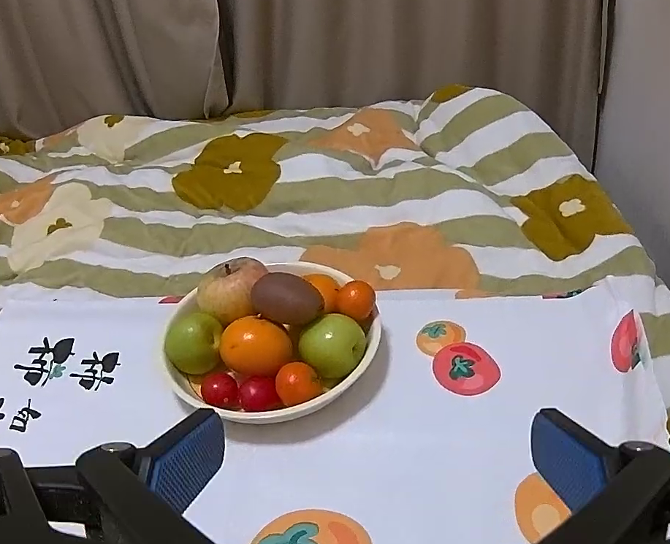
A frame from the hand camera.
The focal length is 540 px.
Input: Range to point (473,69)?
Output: 141.5 cm
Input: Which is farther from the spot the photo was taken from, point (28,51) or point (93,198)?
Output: point (28,51)
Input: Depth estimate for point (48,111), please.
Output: 153.9 cm
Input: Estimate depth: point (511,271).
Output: 83.1 cm
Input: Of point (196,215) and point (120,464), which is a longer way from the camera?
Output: point (196,215)
